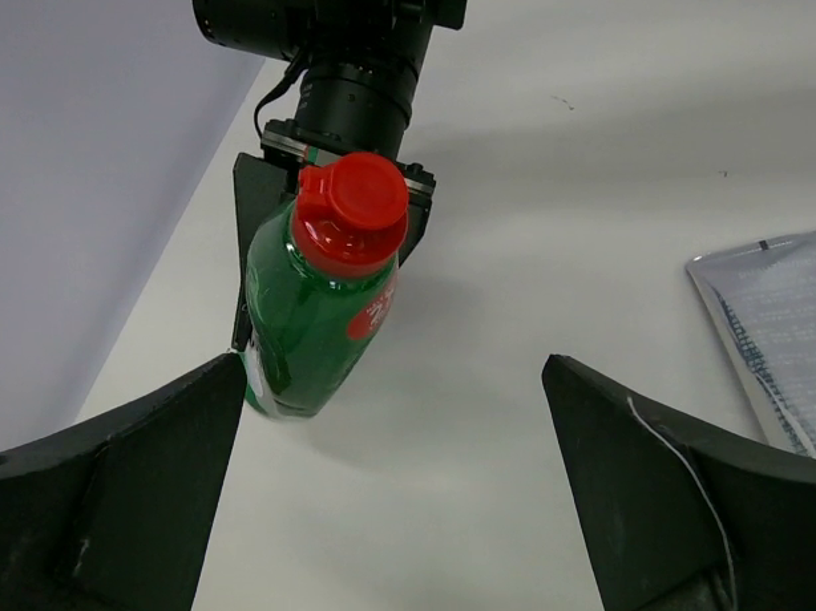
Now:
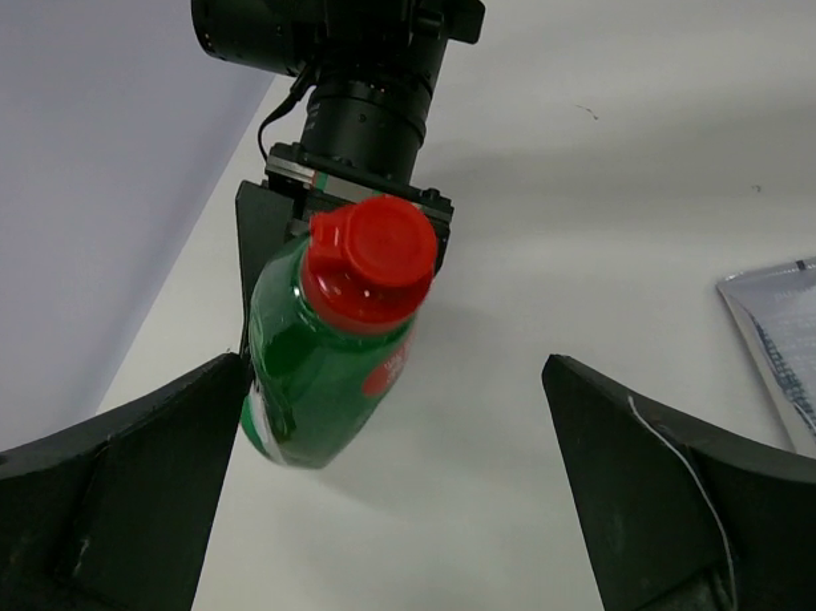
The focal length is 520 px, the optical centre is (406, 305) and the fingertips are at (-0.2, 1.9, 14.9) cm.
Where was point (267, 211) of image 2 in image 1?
[263, 181]
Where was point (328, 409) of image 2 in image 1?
[318, 352]
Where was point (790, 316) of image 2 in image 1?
[752, 293]
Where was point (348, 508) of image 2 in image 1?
[339, 472]
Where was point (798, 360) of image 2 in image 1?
[759, 334]
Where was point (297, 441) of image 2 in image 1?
[290, 388]
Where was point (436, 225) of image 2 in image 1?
[419, 196]
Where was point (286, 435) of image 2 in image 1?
[279, 380]
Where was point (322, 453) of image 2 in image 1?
[312, 399]
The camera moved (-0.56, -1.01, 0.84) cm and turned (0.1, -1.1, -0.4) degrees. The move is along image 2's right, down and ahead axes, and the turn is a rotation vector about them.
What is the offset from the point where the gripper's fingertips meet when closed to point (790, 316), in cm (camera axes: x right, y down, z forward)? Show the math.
Match in image 1: (752, 293)
Lens distortion: small
Corrected for the turn = (752, 293) rotated by (-0.1, 1.1, 0.4) degrees = (767, 296)
Shift in x = 767 - 790 = -23 px
Pixels from centre = 767 - 406 = 361 px
Depth = (focal length * move right - pixels from centre * move ahead) / shift = (520 * (-0.56) - 361 * 0.84) / (-23) = (-291.2 - 303.24) / (-23) = -594.44 / (-23) = 25.8 cm
Right of the camera ≈ 19.3 cm
Down from the camera ≈ 0.6 cm
Offset = (right, down, depth) - fingertips = (19.3, 0.6, 25.8) - (-0.2, 1.9, 14.9) = (19.5, -1.3, 10.9) cm
Would closing now pinch that exact spot? no
